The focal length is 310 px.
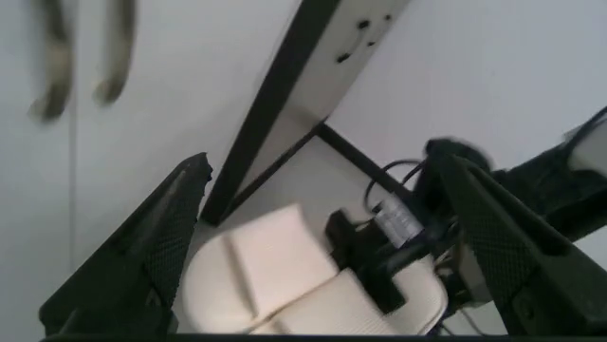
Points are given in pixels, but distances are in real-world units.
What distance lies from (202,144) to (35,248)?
0.776 feet

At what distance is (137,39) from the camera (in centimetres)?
26.3

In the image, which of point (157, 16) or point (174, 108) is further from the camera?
point (174, 108)

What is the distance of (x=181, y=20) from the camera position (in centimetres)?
29.9

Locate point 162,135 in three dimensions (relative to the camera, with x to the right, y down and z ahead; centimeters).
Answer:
(-16.2, -4.8, 36.3)

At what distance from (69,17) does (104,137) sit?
0.359ft

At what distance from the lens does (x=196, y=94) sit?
1.265 ft

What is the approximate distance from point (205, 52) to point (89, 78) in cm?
14.5

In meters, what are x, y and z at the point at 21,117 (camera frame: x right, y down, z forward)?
(-0.187, -0.039, 0.205)

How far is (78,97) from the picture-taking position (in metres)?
0.237

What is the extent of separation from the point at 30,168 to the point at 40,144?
2.0 centimetres

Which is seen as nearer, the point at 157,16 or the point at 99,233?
the point at 157,16

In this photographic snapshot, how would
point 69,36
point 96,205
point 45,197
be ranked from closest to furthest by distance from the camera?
point 69,36, point 45,197, point 96,205

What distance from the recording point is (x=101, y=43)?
0.763 ft

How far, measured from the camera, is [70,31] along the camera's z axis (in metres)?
0.208

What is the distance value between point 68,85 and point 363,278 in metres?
0.282

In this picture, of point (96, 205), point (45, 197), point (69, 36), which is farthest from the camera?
point (96, 205)

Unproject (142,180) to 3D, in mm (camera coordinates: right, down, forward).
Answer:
(-191, 5, 374)

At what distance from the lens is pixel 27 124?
211 millimetres

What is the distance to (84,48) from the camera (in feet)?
0.731

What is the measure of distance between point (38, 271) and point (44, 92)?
0.605 feet

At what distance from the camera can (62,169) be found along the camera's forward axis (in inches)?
10.12
